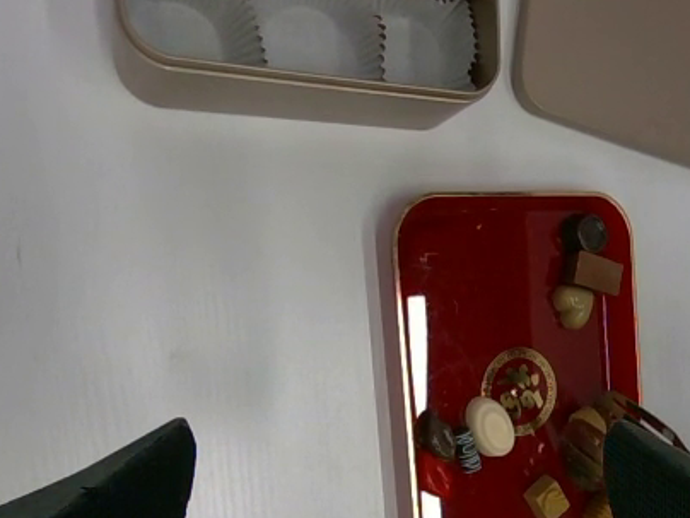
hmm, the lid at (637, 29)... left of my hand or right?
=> right
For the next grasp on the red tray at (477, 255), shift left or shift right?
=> right
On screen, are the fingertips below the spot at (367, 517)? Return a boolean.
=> false
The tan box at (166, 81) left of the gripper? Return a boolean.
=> true
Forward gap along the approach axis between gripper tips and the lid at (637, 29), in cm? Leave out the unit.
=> 38
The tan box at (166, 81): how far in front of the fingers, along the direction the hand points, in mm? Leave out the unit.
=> 207
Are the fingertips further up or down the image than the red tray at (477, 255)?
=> down
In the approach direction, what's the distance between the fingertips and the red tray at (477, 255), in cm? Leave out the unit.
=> 22
